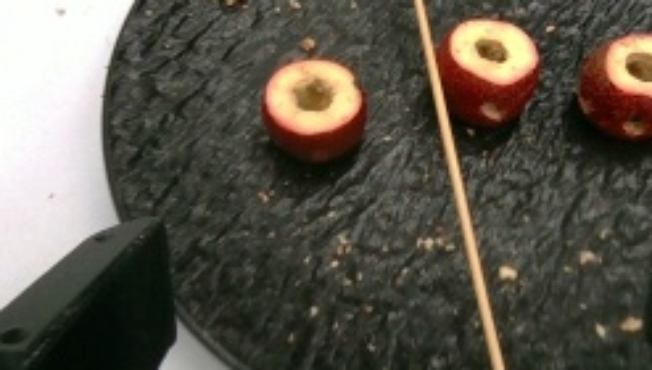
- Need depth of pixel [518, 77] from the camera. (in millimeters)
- 159 millimeters
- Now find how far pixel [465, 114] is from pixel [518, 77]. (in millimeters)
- 18 millimeters
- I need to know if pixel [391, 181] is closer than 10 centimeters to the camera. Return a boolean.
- False
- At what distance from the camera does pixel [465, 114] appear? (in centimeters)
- 16.9 centimeters
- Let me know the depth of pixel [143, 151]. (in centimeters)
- 16.0 centimeters
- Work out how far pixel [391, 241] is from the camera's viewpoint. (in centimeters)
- 15.7 centimeters
